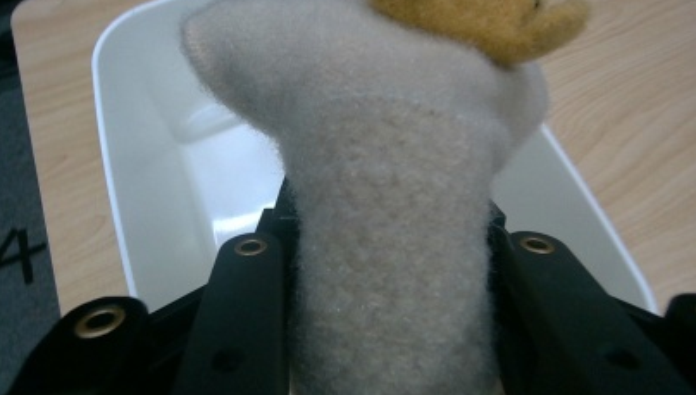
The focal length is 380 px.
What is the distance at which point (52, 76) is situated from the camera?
0.317 metres

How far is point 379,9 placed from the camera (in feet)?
0.299

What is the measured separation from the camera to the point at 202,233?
0.270m

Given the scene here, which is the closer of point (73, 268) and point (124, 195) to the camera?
point (124, 195)

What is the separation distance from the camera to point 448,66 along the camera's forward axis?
8.5 cm

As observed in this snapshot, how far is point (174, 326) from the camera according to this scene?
0.225ft

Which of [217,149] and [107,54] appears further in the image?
[217,149]

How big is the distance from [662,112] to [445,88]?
325 mm

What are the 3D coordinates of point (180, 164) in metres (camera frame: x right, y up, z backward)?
(-0.129, 0.025, -0.285)

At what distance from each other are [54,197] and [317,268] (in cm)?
29.5

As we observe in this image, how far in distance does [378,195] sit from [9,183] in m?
1.306

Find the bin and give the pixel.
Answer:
(145,150)

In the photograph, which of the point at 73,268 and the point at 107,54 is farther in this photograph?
the point at 73,268

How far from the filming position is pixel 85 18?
341 mm

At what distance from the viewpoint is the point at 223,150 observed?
0.964 feet

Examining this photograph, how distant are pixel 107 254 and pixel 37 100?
0.158 metres

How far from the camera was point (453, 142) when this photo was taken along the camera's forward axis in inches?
3.10

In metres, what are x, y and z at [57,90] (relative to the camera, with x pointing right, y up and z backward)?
(-0.245, 0.090, -0.311)
